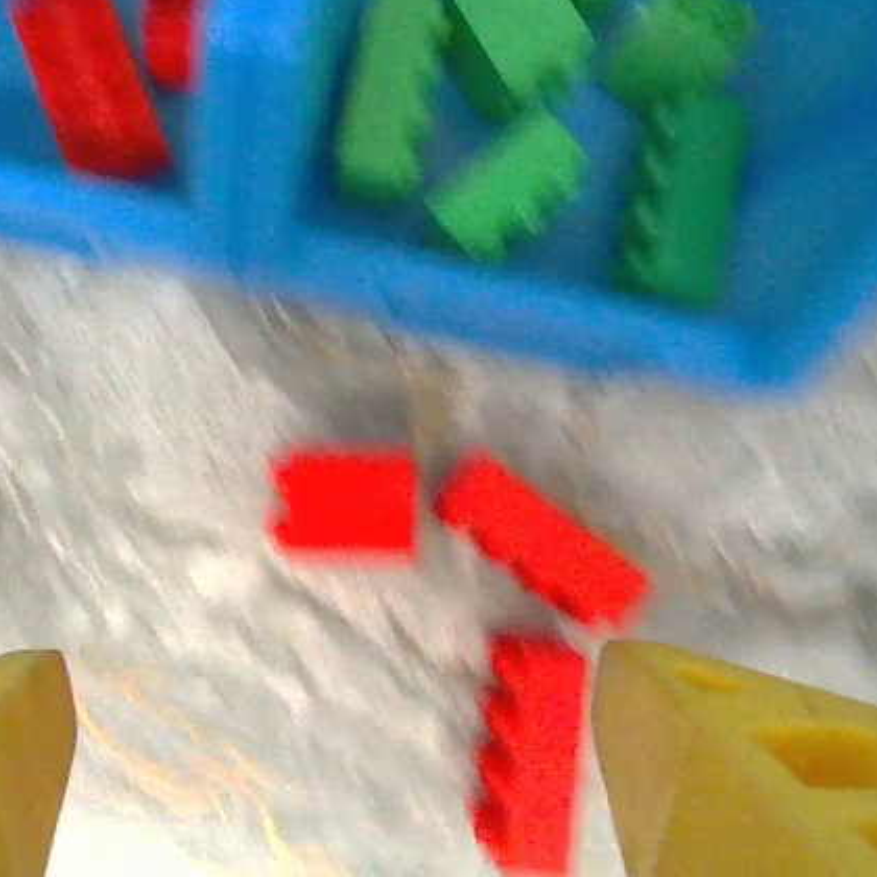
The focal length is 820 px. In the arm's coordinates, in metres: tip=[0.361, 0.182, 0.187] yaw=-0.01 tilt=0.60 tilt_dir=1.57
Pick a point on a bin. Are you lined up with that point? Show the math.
Bin: pixel (262, 230)
Going straight down, the gripper lands at: (335, 570)
Offset right in the picture ≈ -0.017 m
Offset up in the picture ≈ 0.089 m
Picture right, in the arm's axes = (cos(yaw), sin(yaw)) = (cos(-0.01), sin(-0.01)) = (1.000, -0.010)
Picture up, in the arm's axes = (-sin(yaw), cos(yaw)) = (0.010, 1.000)
Move = offset right * picture right + offset up * picture up = -0.017 * (1.000, -0.010) + 0.089 * (0.010, 1.000) = (-0.016, 0.089) m
Goal = tip + move = (0.361, 0.182) + (-0.016, 0.089) = (0.345, 0.271) m
Length of the move = sqrt((-0.016)^2 + 0.089^2) = 0.090 m
Lined up (within 0.02 m)? 0.090 >= 0.02, so no
